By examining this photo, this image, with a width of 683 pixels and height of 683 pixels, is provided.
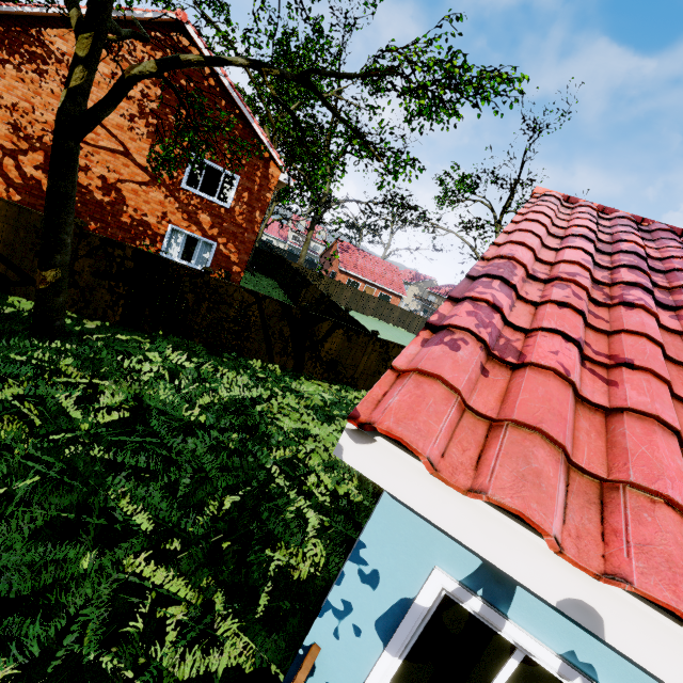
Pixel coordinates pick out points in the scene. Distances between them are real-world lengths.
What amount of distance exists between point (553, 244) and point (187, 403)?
304 inches

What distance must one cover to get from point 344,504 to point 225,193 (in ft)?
44.3

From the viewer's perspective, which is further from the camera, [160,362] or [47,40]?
[47,40]

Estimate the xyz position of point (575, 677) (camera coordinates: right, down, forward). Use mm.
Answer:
(1322, 1894, 1927)

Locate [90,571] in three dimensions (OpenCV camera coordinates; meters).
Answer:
(-3.06, 2.80, 4.16)

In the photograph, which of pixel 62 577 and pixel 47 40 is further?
pixel 47 40

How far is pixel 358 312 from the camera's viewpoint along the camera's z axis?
38594 millimetres

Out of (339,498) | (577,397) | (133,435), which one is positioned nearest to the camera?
(577,397)

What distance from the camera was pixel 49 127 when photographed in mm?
12320

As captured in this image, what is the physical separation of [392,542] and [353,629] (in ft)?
2.53

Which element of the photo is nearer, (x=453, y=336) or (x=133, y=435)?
(x=453, y=336)

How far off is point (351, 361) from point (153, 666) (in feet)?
33.8

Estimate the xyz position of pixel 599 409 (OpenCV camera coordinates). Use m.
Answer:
(1.56, 0.41, 2.07)

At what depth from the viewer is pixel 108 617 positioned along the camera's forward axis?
12.4 ft

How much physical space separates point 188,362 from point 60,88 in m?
11.3

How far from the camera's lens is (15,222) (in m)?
8.77

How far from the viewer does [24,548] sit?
3865 millimetres

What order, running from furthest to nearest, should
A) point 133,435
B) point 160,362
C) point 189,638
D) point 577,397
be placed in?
point 160,362 > point 133,435 > point 189,638 > point 577,397

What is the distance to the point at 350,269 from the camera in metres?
43.2

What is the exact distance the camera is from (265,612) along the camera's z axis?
420 centimetres

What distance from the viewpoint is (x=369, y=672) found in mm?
2453

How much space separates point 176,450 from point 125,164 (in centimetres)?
1260

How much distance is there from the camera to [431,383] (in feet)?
6.17
